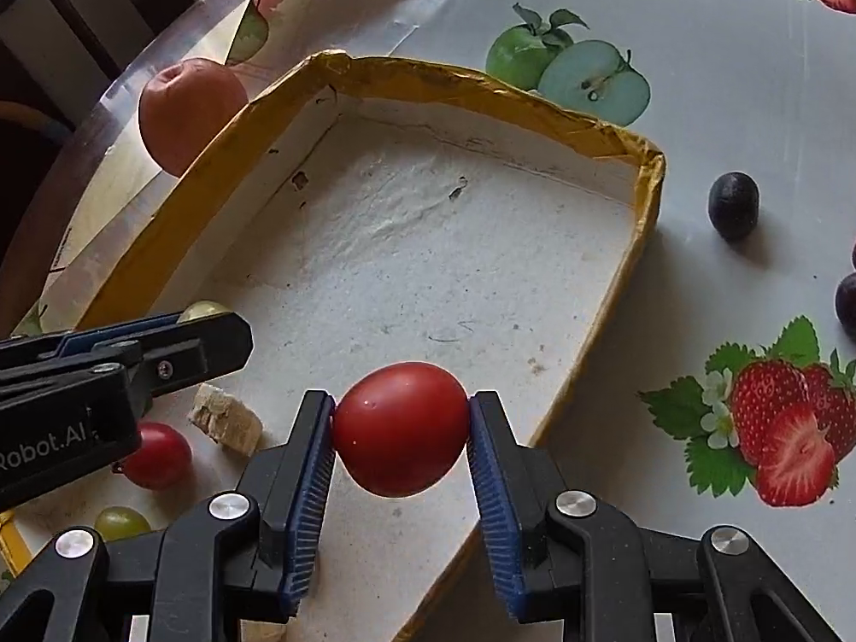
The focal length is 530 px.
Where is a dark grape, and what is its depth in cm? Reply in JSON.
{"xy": [732, 204], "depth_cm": 17.8}
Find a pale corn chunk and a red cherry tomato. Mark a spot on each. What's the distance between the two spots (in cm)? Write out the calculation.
Pale corn chunk: pixel (225, 417), depth: about 18.8 cm
Red cherry tomato: pixel (401, 428), depth: about 10.9 cm
Difference in the image plane: about 6.9 cm
Depth difference = 18.8 - 10.9 = 7.9 cm
Straight-line distance = sqrt(difference in the image plane^2 + depth difference^2) = sqrt(6.9^2 + 7.9^2) = 10.5 cm
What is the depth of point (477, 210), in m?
0.23
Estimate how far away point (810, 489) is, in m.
0.13
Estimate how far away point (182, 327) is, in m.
0.14
